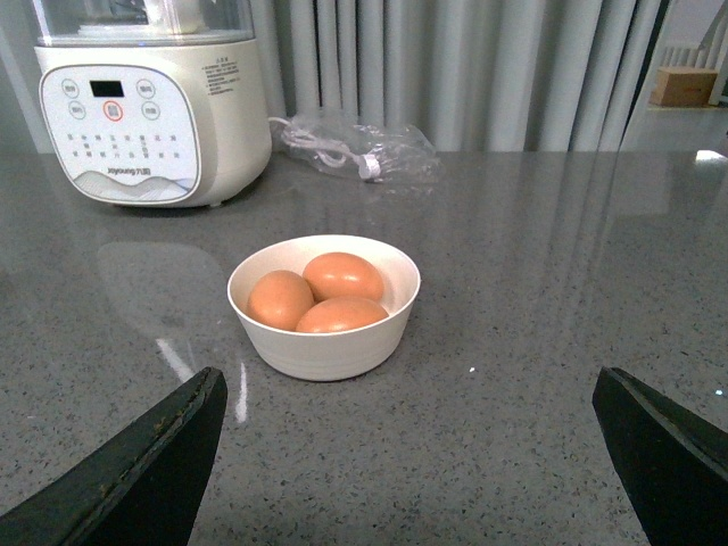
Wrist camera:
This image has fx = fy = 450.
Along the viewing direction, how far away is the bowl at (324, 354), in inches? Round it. 10in
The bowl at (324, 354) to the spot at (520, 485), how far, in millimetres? 114mm
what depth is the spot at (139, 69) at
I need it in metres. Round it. 0.40m
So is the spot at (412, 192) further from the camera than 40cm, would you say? yes
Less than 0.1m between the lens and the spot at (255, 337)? no
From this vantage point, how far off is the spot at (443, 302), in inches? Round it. 13in
